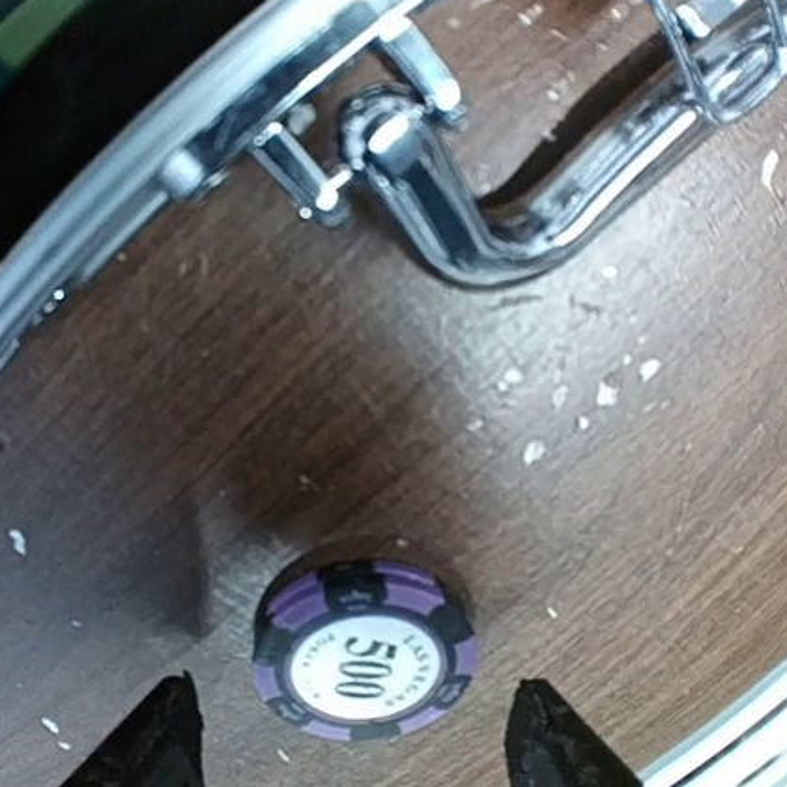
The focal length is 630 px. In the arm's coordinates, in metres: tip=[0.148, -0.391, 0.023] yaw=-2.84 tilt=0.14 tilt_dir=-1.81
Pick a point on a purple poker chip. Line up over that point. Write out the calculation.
Purple poker chip: pixel (365, 643)
Where the gripper would land: (349, 675)
Gap right in the image ~ 0.002 m
Gap up in the image ~ 0.008 m
Image right, in the arm's axes = (cos(yaw), sin(yaw)) = (cos(-2.84), sin(-2.84)) = (-0.955, -0.297)
Image up, in the arm's axes = (-sin(yaw), cos(yaw)) = (0.297, -0.955)
Move = gap right * image right + gap up * image up = 0.002 * (-0.955, -0.297) + 0.008 * (0.297, -0.955) = (0.000, -0.008) m
Target = tip + move = (0.148, -0.391) + (0.000, -0.008) = (0.148, -0.399) m
Length of the move = sqrt(0.000**2 + (-0.008)**2) = 0.008 m
Lined up to begin with (within 0.02 m)? 0.008 < 0.02, so yes
